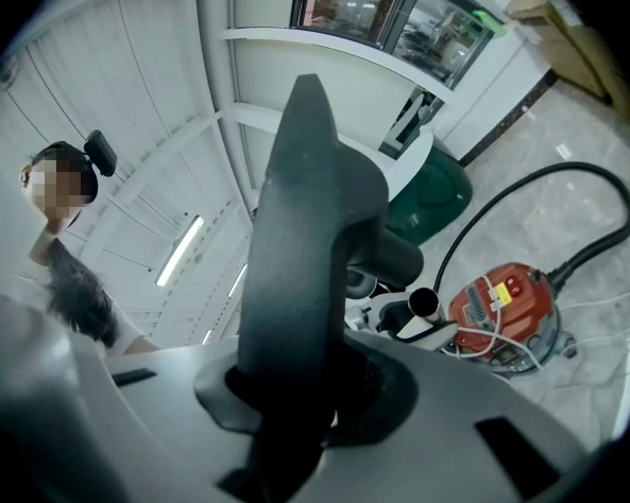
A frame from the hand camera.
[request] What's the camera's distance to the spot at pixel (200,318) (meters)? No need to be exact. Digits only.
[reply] 3.8
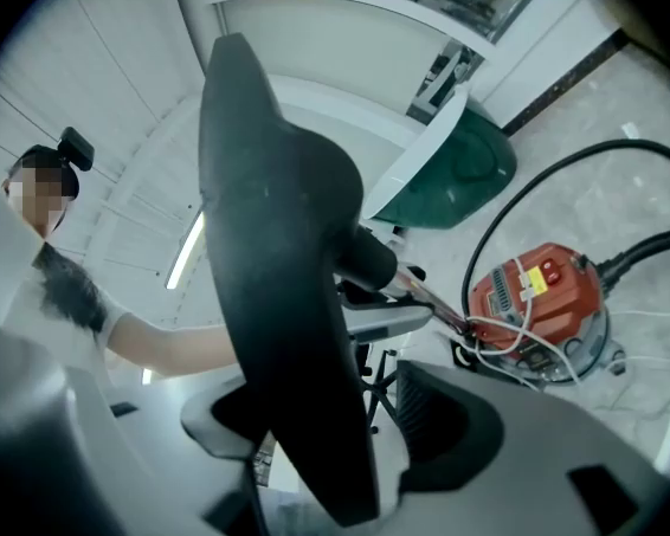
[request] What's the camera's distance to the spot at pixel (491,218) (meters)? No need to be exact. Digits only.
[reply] 0.9
